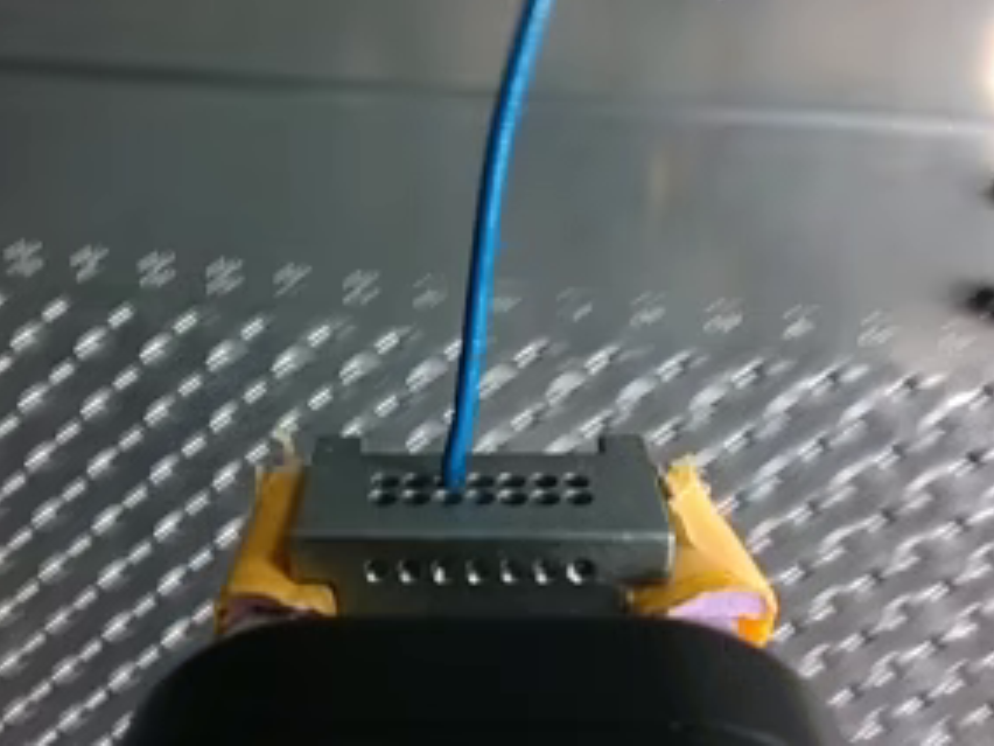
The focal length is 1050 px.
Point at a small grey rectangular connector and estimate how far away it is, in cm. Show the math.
Location: (533, 544)
Edge pixels: (295, 525), (666, 525)
Apparent span = 666 - 295 = 371 px
Real span ~ 4.0 cm
Distance = focal length * real span / apparent span = 1050 * 4.0 / 371 = 11.3 cm
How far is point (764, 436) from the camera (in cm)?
29.4
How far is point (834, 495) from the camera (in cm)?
29.7
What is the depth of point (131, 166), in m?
0.293
